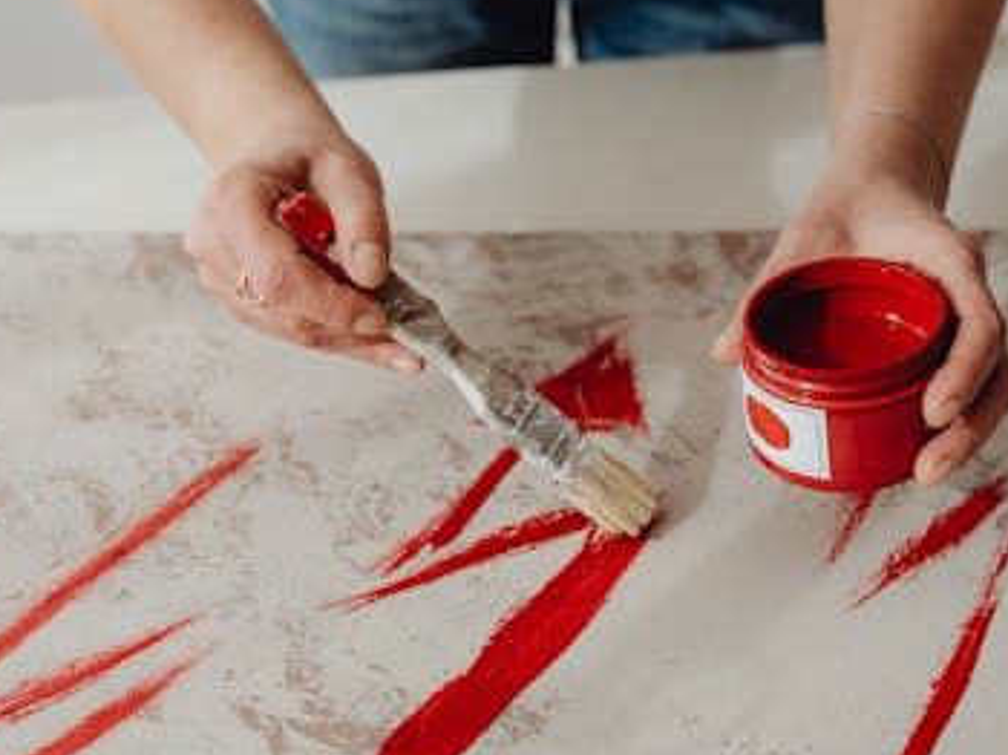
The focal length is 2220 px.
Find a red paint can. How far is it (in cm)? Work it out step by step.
Location: (842, 370)
Edge pixels: (810, 485), (871, 257)
Apparent size = √((871 - 810)² + (485 - 257)²) = 236 px
Actual size ≈ 8.4 cm
Distance = focal length × actual size / apparent size = 2220 × 8.4 / 236 = 79.0 cm
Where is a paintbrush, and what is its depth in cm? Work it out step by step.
Location: (493, 390)
Edge pixels: (280, 203), (649, 525)
Apparent size = √((649 - 280)² + (525 - 203)²) = 490 px
Actual size ≈ 18.7 cm
Distance = focal length × actual size / apparent size = 2220 × 18.7 / 490 = 84.7 cm
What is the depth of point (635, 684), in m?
0.797
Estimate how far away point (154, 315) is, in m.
0.970
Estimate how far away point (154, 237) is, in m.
1.009
